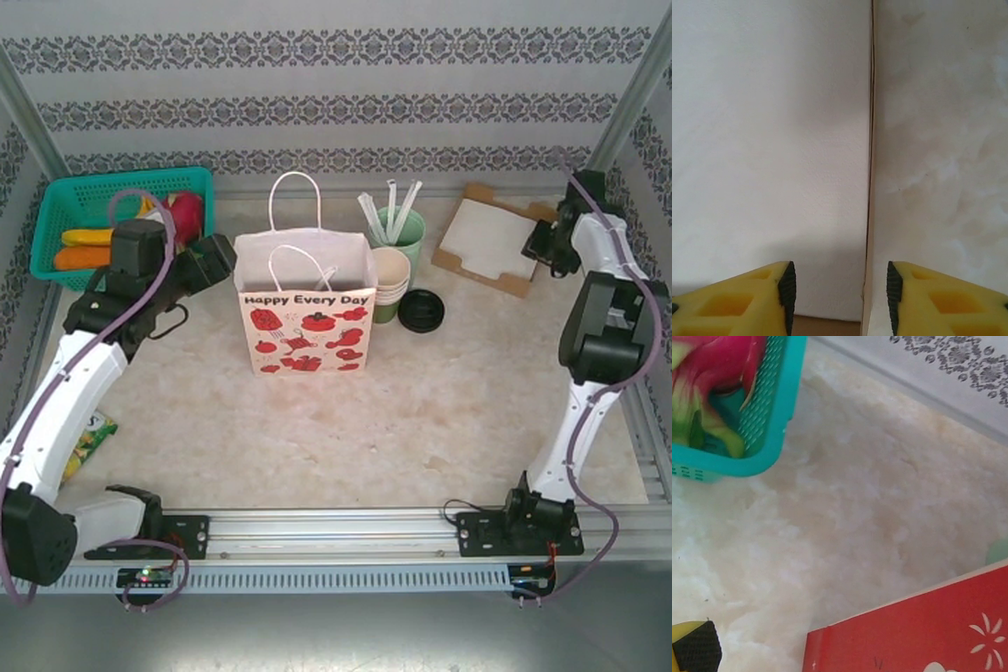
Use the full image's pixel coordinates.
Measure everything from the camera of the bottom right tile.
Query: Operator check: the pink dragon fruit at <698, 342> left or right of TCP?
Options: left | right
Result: left
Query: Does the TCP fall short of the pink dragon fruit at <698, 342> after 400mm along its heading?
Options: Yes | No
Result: No
